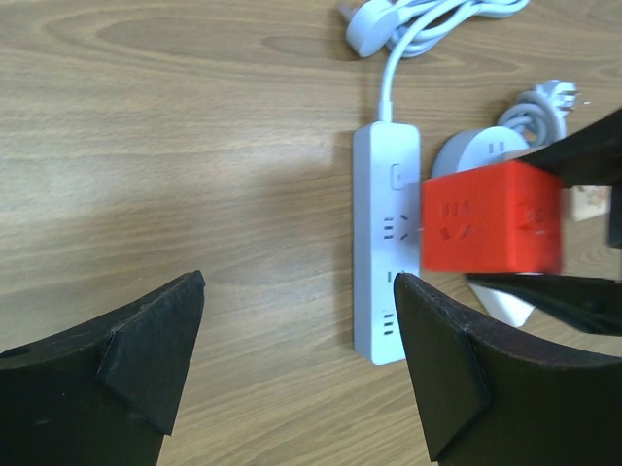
From the camera's view, to reach the cube seen at (491, 216), which way must the strip seen at (387, 262) travel horizontally?
=> right
If the goal is clearance from the round white adapter seen at (485, 150), is the correct sideways move for the gripper right or left?
=> left
Quick one: in the image, is the round white adapter seen at (485, 150) down or up from the strip seen at (387, 262)?
=> up
In the direction the gripper is pointing, would moving 0.1m take the fingertips beyond the cube seen at (491, 216)? Answer yes or no.
=> yes
So if the arm pushes the gripper 0.2m forward, do the fingertips end up past the strip seen at (387, 262) or not? Answer yes or no.
=> yes
So to get the round white adapter seen at (485, 150) to the cube seen at (491, 216), are we moving it closer to the camera or farther from the camera?
=> closer
